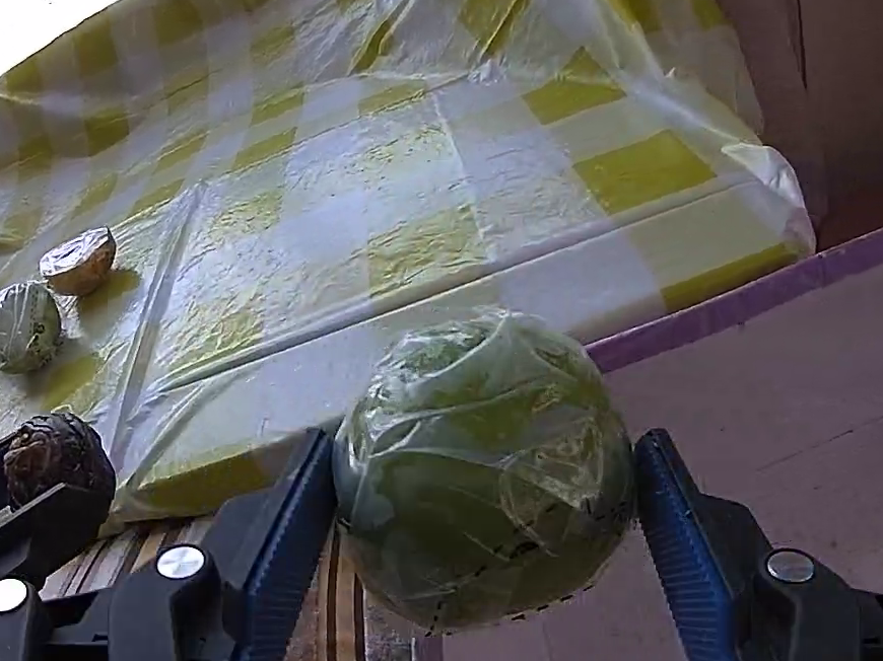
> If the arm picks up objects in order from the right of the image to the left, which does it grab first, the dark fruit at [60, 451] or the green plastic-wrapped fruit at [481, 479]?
the green plastic-wrapped fruit
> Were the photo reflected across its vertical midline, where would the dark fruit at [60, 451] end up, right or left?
right
